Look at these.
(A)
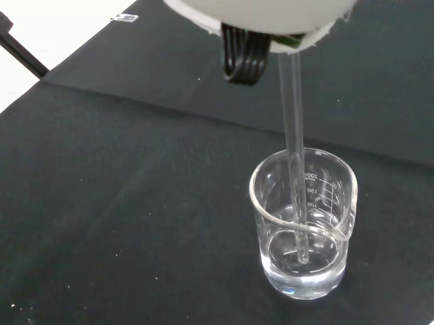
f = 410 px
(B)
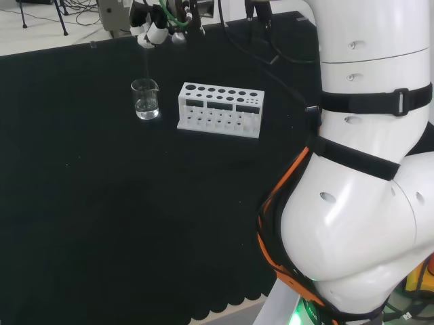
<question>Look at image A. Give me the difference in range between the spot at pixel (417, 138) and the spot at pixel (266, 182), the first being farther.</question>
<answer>0.121 m</answer>
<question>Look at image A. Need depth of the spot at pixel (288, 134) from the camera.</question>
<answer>0.430 m</answer>
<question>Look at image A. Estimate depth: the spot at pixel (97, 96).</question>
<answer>0.544 m</answer>
